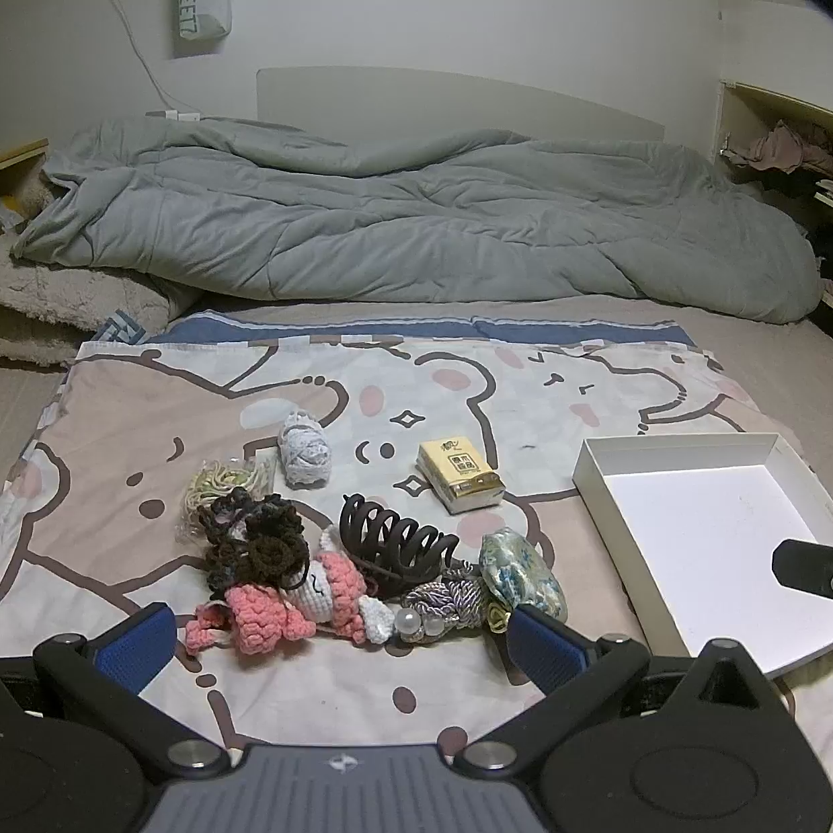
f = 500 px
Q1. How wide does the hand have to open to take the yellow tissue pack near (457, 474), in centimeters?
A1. 8.1 cm

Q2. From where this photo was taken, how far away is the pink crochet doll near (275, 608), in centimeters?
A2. 33.8 cm

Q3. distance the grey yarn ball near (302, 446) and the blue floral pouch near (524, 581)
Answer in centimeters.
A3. 23.8 cm

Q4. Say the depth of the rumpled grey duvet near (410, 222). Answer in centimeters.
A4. 78.2 cm

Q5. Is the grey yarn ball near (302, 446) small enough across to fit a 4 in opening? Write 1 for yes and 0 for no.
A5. 1

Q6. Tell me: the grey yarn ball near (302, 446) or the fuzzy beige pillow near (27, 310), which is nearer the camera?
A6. The grey yarn ball

